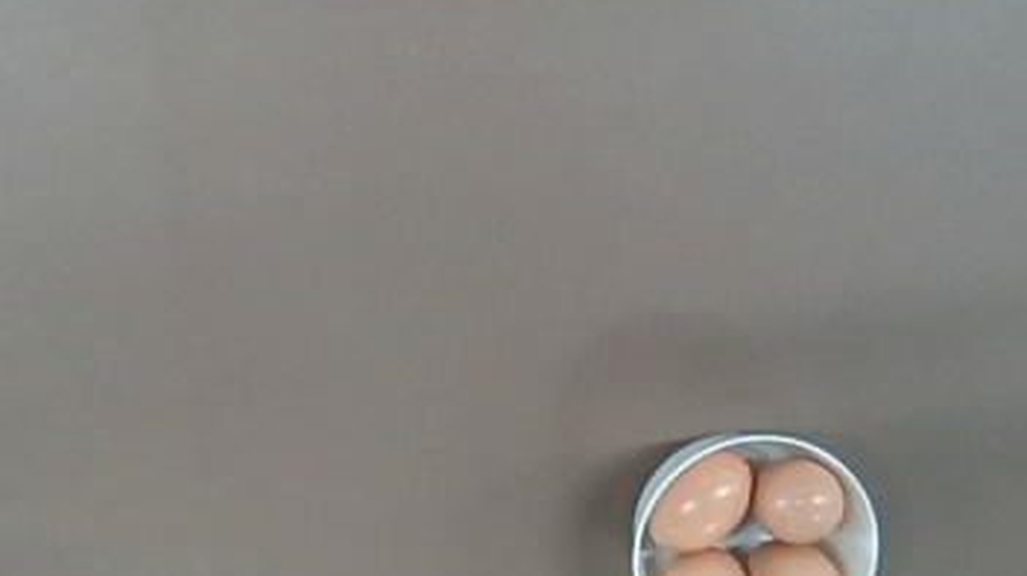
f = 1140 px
To centre the top egg @ (703, 507) in the shot, which way should the camera pan, right or left?
Answer: right
In a left-to-right mirrored copy of this picture, which half holds the top egg @ (703, 507): left or right?
Answer: left
